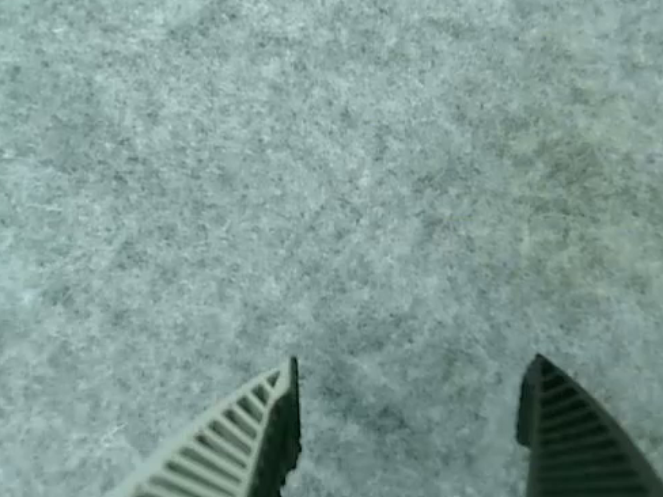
- Is it the spot at (x=416, y=198) or the spot at (x=209, y=469) that's farther from the camera?
- the spot at (x=416, y=198)
- How much distance separates the camera from the spot at (x=277, y=303)? Measure in metres.
- around 0.152 m
- how far apart the spot at (x=277, y=303) and the spot at (x=416, y=198)
Measure in metres.
- around 0.044 m
- Find the depth of the spot at (x=25, y=189). Measure in metres.
- around 0.150 m
- Range to the spot at (x=364, y=424)? Measure in metres.
- around 0.150 m
- what depth is the spot at (x=632, y=227) at
Measure in metres.
- around 0.163 m
